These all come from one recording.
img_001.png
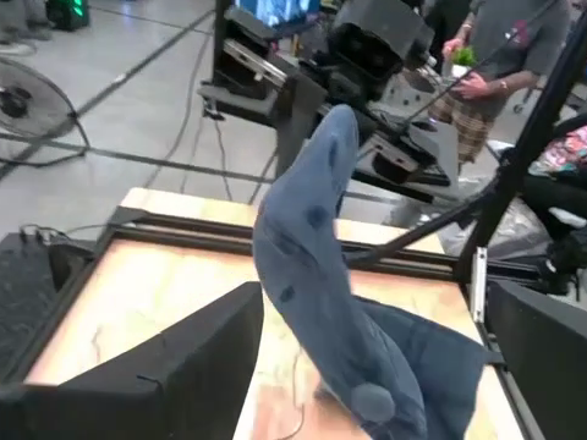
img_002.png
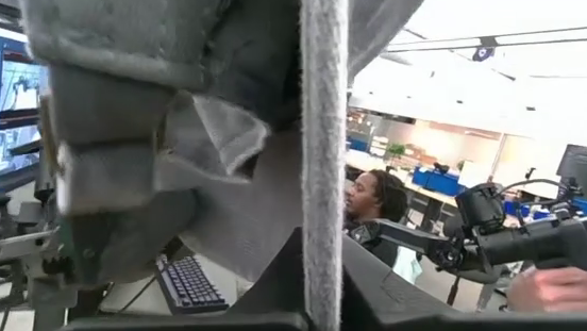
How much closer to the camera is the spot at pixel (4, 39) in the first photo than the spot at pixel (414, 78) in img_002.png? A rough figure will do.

1.16 m

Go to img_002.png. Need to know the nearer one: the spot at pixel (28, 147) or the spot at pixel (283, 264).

the spot at pixel (283, 264)

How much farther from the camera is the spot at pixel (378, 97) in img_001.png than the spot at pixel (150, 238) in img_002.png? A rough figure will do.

0.11 m

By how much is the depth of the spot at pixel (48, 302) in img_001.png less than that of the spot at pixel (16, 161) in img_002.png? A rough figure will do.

0.24 m

